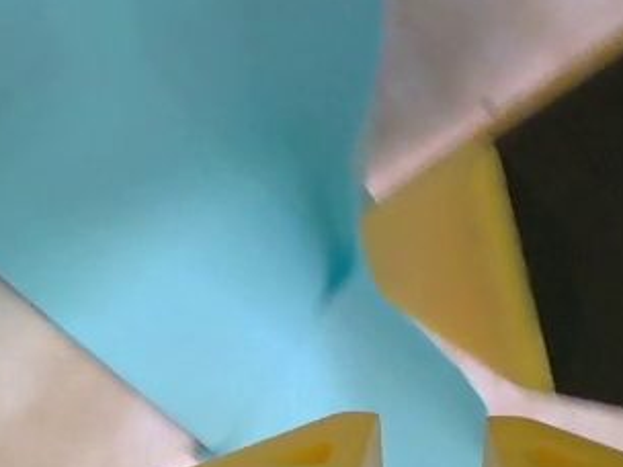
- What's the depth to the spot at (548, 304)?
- 9.2 cm
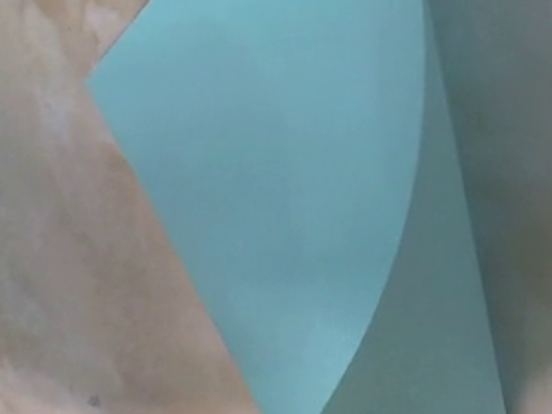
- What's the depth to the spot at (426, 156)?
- 10.7 cm
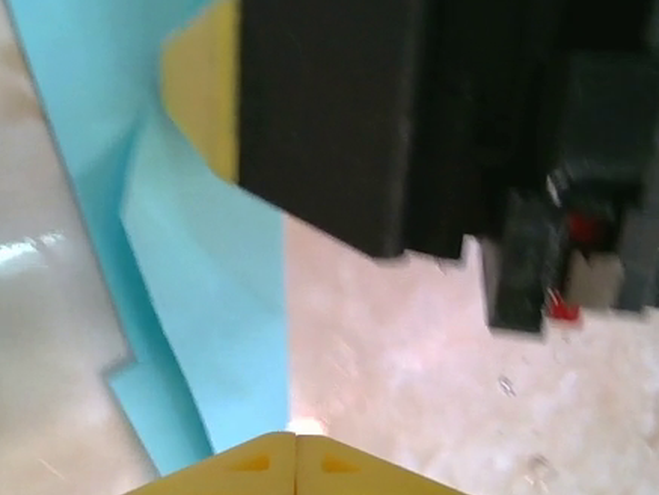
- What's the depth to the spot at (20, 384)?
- 12.3 cm
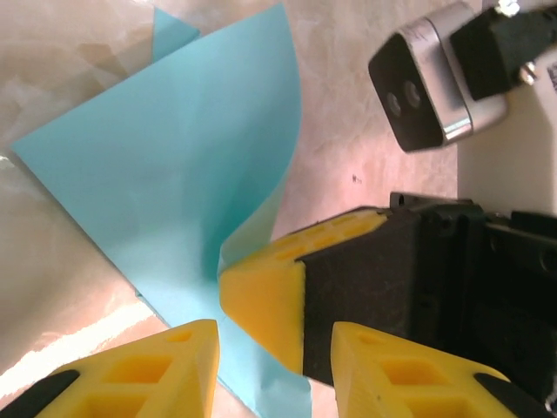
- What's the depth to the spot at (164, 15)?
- 11.3 cm
